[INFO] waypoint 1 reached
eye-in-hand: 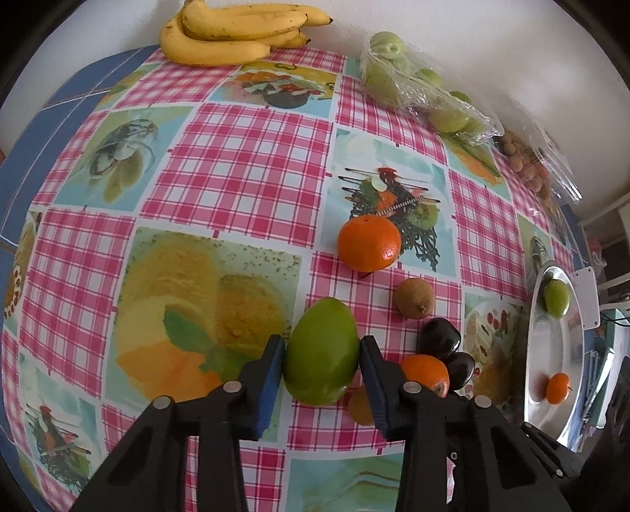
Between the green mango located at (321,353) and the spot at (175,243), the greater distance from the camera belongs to the spot at (175,243).
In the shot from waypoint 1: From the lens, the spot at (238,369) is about 12 cm away.
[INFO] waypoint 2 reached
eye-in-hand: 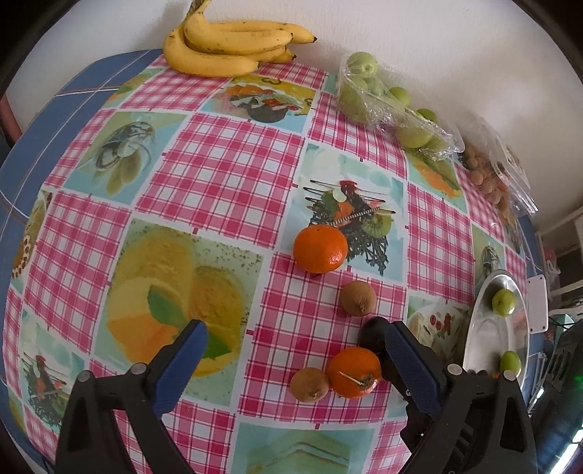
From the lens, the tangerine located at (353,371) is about 12 cm away.
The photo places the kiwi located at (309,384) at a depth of 12 cm.
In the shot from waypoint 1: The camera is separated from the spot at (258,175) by 15 cm.
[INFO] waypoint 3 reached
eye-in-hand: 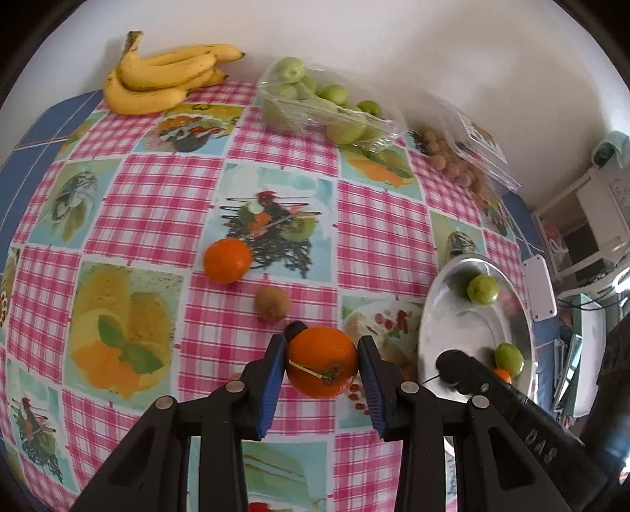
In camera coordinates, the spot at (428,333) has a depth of 22 cm.
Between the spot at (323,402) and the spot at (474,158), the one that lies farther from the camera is the spot at (474,158).
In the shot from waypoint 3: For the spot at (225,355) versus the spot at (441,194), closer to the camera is the spot at (225,355).
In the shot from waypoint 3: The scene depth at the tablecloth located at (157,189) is 19 cm.
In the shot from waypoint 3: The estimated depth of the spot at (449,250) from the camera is 27 cm.
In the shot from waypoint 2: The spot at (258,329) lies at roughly 15 cm from the camera.
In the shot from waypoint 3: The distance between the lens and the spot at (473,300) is 24 cm.
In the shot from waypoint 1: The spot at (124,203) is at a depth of 13 cm.
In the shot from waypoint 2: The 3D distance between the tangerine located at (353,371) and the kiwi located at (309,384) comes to 3 cm.
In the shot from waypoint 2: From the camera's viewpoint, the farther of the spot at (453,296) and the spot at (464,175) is the spot at (464,175).
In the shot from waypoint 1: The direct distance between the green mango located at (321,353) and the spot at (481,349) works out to 15 cm.
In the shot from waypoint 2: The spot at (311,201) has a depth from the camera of 19 cm.
